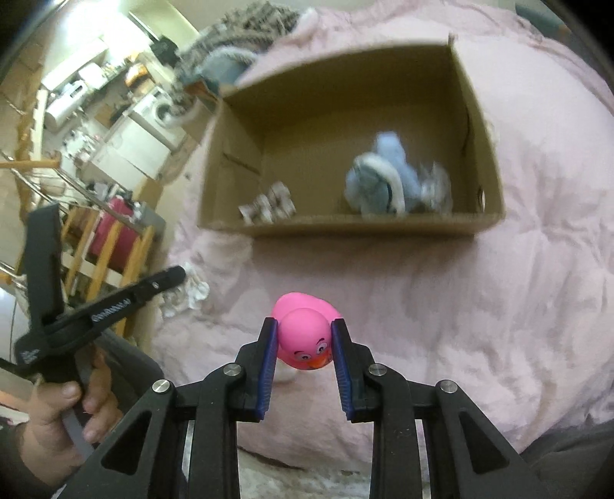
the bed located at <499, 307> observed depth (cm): 14.4
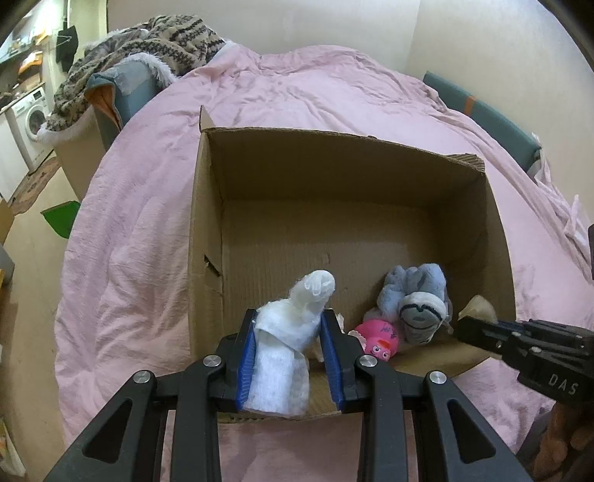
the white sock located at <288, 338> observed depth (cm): 9.8
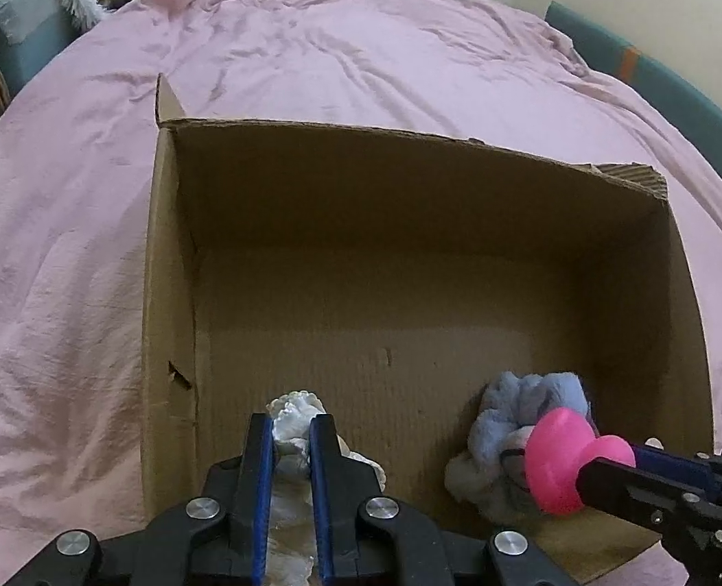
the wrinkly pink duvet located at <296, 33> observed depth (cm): 79.2
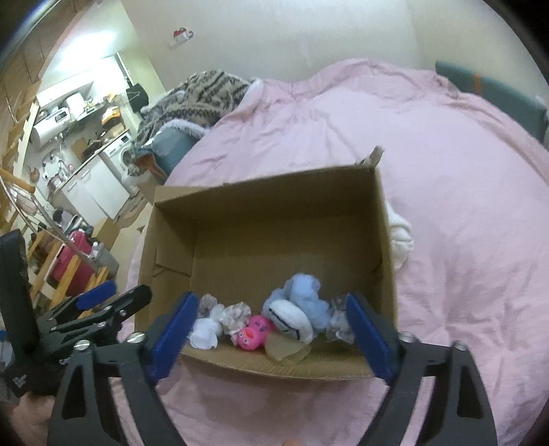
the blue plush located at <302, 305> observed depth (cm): 19.5
